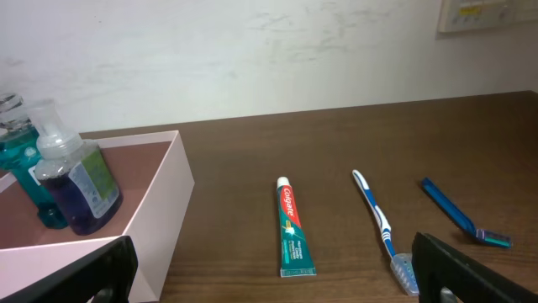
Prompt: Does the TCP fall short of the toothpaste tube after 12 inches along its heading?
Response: no

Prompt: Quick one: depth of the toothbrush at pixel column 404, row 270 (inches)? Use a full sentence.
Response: From the lens, the toothbrush at pixel column 404, row 270 is about 3.5 inches away.

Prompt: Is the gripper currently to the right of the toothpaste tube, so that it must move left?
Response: no

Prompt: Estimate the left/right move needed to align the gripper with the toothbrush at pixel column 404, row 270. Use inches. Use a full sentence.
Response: In the left-right direction, the toothbrush at pixel column 404, row 270 is displaced from the claw by 1.8 inches right.

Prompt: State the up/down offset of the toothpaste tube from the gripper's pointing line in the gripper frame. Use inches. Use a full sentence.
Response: In the gripper's frame, the toothpaste tube sits relative to its pointing line, up or down, at 5.7 inches down.

